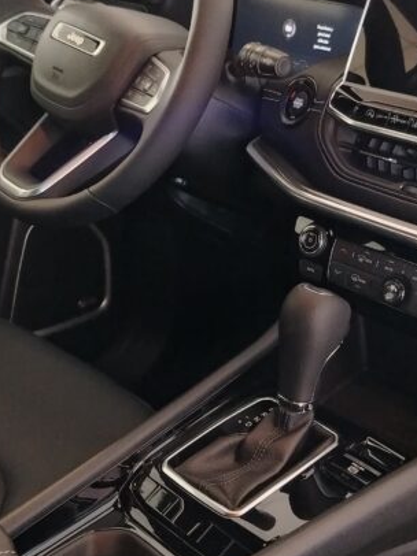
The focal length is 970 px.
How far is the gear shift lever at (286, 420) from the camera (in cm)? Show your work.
Opposite edges: (343, 298), (207, 500)
Real size: about 18.8 cm
Size in pixels = sqrt((343 - 207)^2 + (500 - 298)^2) = 244 px
Depth = focal length * real size / size in pixels = 970 * 18.8 / 244 = 74.7 cm
